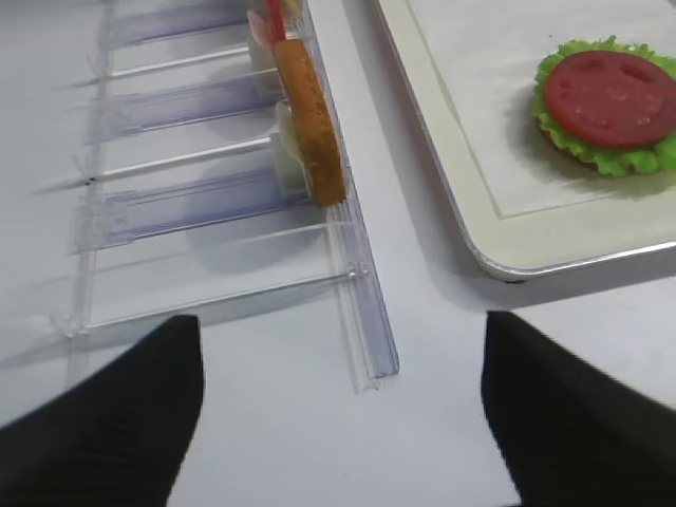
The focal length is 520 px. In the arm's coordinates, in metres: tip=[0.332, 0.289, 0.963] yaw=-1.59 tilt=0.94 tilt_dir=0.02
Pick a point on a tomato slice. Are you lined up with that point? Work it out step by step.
Tomato slice: at (611, 97)
Where the gripper would land, going straight down: (357, 459)
Gap right in the image ≈ 0.168 m
Gap up in the image ≈ 0.206 m
Image right, in the arm's axes = (cos(yaw), sin(yaw)) = (cos(-1.59), sin(-1.59)) = (-0.019, -1.000)
Image up, in the arm's axes = (-sin(yaw), cos(yaw)) = (1.000, -0.019)
Move = gap right · image right + gap up · image up = 0.168 · (-0.019, -1.000) + 0.206 · (1.000, -0.019) = (0.203, -0.172) m
Goal = tip + move = (0.332, 0.289) + (0.203, -0.172) = (0.535, 0.117) m
Distance to move = √(0.203² + (-0.172)²) = 0.266 m
Lined up (within 0.02 m)? 0.266 ≥ 0.02, so no
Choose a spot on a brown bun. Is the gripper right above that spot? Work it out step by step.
Brown bun: at (315, 132)
Where the gripper would land, going straight down: (357, 459)
Gap right in the image ≈ -0.016 m
Gap up in the image ≈ 0.142 m
Image right, in the arm's axes = (cos(yaw), sin(yaw)) = (cos(-1.59), sin(-1.59)) = (-0.019, -1.000)
Image up, in the arm's axes = (-sin(yaw), cos(yaw)) = (1.000, -0.019)
Move = gap right · image right + gap up · image up = -0.016 · (-0.019, -1.000) + 0.142 · (1.000, -0.019) = (0.142, 0.013) m
Goal = tip + move = (0.332, 0.289) + (0.142, 0.013) = (0.474, 0.302) m
Distance to move = √(0.142² + 0.013²) = 0.143 m
Lined up (within 0.02 m)? 0.143 ≥ 0.02, so no
